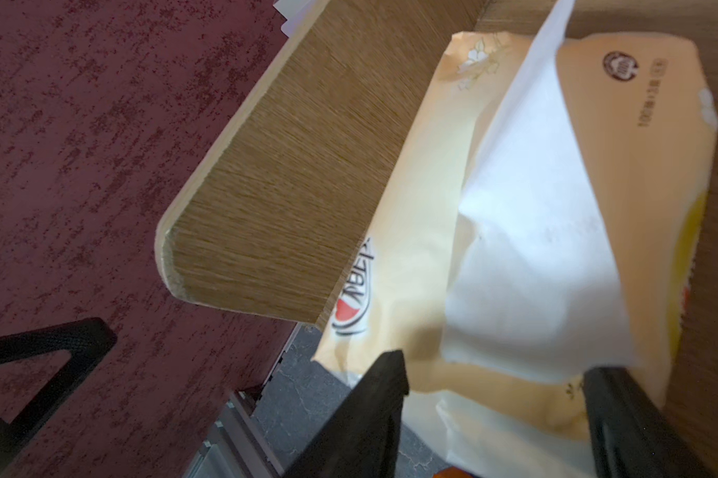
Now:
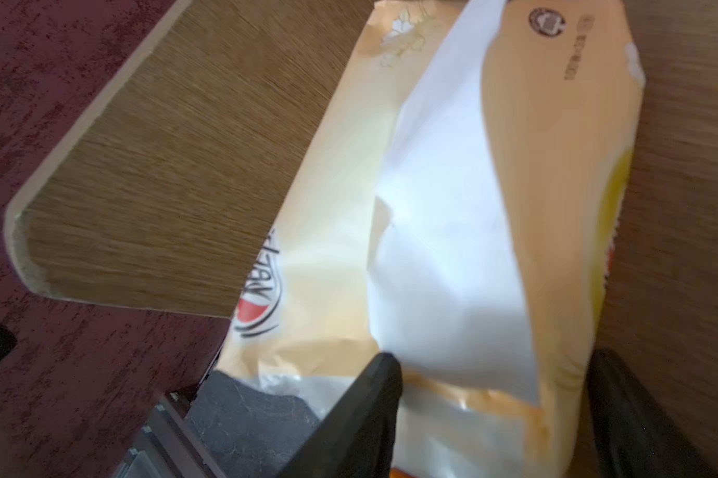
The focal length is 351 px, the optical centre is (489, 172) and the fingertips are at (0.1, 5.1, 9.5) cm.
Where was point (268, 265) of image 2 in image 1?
[364, 269]
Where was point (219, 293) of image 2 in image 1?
[307, 301]
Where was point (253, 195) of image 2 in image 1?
[337, 213]
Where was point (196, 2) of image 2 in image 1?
[300, 48]
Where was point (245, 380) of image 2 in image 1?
[337, 375]
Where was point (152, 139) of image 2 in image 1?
[263, 165]
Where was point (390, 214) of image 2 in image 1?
[475, 226]
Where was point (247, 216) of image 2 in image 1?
[331, 232]
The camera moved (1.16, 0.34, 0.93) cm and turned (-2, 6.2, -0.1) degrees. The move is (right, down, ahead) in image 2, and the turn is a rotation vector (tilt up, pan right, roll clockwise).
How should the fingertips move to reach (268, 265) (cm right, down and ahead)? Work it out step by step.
Same point in image 1: (364, 269)
Lens distortion: small
Without the rotation = (364, 269) rotated by (2, -6.2, 0.1) degrees = (321, 260)
Parallax in x = 321 − 268 = 53 px
Pixels from centre = 321 − 489 = -168 px
Depth = (focal length × move right − pixels from centre × move ahead) ÷ parallax = (351 × 1.16 − (-168) × 0.93) ÷ 53 = (407.16 − (-156.24)) ÷ 53 = 563.4 ÷ 53 = 10.6 cm
Right of the camera ≈ -6.7 cm
Down from the camera ≈ 2.6 cm
Offset = (right, down, depth) − fingertips = (-6.7, 2.6, 10.6) − (0.1, 5.1, 9.5) = (-6.8, -2.5, 1.1) cm
Between the fingers? no
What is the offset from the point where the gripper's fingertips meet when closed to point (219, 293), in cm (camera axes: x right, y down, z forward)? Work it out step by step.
Same point in image 1: (307, 301)
Lens distortion: small
Without the rotation = (307, 301) rotated by (2, -6.2, 0.1) degrees = (258, 295)
Parallax in x = 258 − 219 = 39 px
Pixels from centre = 258 − 489 = -231 px
Depth = (focal length × move right − pixels from centre × move ahead) ÷ parallax = (351 × 1.16 − (-231) × 0.93) ÷ 39 = (407.16 − (-214.83)) ÷ 39 = 621.99 ÷ 39 = 15.9 cm
Right of the camera ≈ -12.3 cm
Down from the camera ≈ 5.1 cm
Offset = (right, down, depth) − fingertips = (-12.3, 5.1, 15.9) − (0.1, 5.1, 9.5) = (-12.4, 0.0, 6.4) cm
Between the fingers? no
